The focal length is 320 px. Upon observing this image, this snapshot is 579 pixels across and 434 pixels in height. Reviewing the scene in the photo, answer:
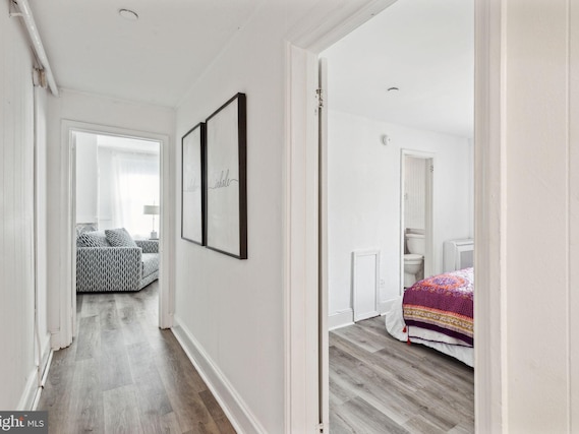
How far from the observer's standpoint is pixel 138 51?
225 cm

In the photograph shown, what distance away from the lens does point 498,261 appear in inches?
25.7

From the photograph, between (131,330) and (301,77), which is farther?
(131,330)

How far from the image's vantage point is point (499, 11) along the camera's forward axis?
2.10 feet

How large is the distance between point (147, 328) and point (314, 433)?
2.58 meters

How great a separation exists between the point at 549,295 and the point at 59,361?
3.40 m

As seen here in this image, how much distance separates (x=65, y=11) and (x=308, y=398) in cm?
241

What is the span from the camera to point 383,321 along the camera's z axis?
3.64 metres

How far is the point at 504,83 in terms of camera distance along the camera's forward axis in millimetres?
643

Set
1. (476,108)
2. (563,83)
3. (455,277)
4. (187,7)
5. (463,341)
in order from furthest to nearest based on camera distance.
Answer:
(455,277) → (463,341) → (187,7) → (476,108) → (563,83)

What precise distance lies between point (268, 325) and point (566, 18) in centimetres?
153

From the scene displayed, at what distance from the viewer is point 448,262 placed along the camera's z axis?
4495mm

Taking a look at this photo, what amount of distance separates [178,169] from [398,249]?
281 centimetres

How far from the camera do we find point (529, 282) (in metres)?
0.62

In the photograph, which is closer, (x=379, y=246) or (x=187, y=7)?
(x=187, y=7)

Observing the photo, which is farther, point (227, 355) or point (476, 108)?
point (227, 355)

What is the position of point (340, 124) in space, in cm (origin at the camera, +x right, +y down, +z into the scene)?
(57, -103, 352)

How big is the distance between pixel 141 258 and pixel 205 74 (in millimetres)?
3660

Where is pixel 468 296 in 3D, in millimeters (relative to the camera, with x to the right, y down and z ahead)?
(1503, 664, 2599)

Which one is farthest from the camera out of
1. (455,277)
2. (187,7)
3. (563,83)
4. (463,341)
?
(455,277)

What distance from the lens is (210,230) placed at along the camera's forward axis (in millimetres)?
2323

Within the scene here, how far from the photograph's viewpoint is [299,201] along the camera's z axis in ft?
4.77

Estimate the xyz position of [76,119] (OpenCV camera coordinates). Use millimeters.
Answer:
(-1985, -916, 3073)
